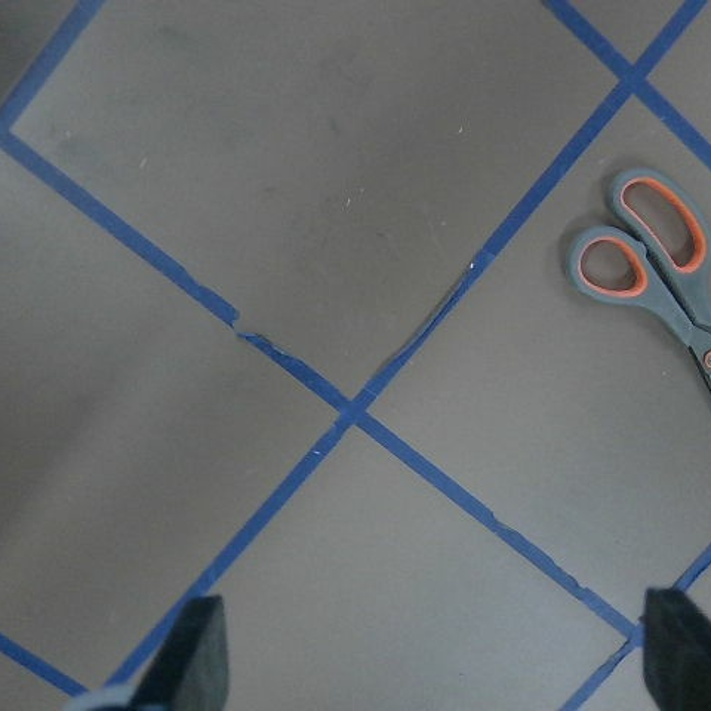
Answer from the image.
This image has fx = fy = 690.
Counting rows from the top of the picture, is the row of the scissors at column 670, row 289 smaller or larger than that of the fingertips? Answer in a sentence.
The row number is smaller for the scissors at column 670, row 289.
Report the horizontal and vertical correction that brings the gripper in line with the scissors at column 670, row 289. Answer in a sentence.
In the wrist camera view, aligning the jaws with the scissors at column 670, row 289 takes a move of 5.9 in right and 2.8 in up.
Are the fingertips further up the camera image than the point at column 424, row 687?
Yes.
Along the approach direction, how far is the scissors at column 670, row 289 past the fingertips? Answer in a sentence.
The scissors at column 670, row 289 lie ahead of the gripper tips, along the gripper axis, by 9.4 in.
